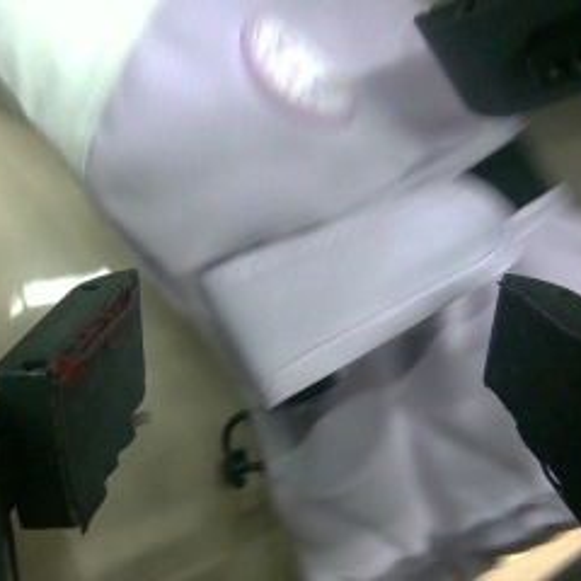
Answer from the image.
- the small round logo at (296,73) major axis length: 2.4 centimetres
